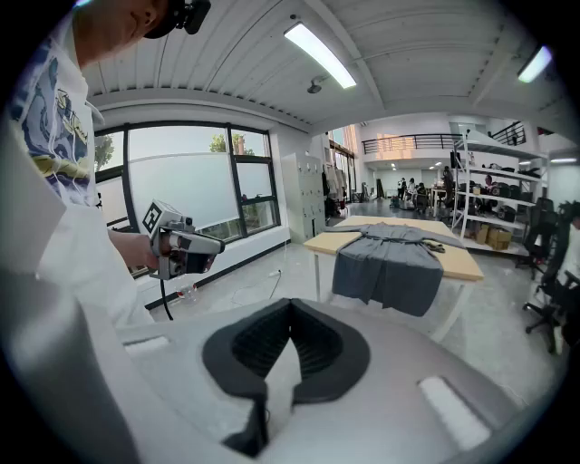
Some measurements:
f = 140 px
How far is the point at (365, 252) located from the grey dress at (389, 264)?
0.4 ft
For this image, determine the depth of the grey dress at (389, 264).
1.8 ft
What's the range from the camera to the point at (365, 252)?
2.2 ft
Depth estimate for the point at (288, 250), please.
9.0 ft
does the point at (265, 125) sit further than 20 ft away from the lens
No
